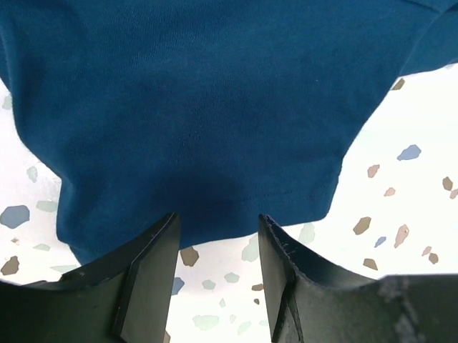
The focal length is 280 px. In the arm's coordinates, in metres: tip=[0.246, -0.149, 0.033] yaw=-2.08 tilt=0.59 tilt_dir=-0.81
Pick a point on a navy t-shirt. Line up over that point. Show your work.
Navy t-shirt: at (200, 107)
Going straight down, the gripper lands at: (212, 205)
Gap right in the image ≈ -0.007 m
Gap up in the image ≈ 0.057 m
Image right, in the arm's axes = (cos(yaw), sin(yaw)) = (cos(-2.08), sin(-2.08)) = (-0.487, -0.873)
Image up, in the arm's axes = (-sin(yaw), cos(yaw)) = (0.873, -0.487)
Move = gap right × image right + gap up × image up = -0.007 × (-0.487, -0.873) + 0.057 × (0.873, -0.487) = (0.053, -0.022) m
Goal = tip + move = (0.246, -0.149) + (0.053, -0.022) = (0.299, -0.171) m
Length of the move = √(0.053² + (-0.022)²) = 0.057 m
Lined up before the move (within 0.02 m)? 0.057 ≥ 0.02, so no
